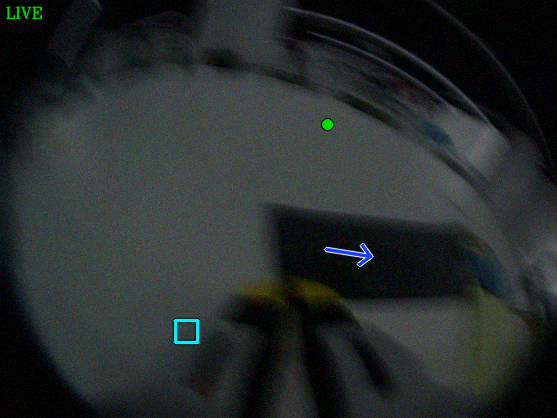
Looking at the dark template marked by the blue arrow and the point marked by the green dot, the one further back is the point marked by the green dot.
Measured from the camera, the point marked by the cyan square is 0.089 meters away.
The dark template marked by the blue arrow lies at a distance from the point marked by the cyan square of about 0.178 meters.
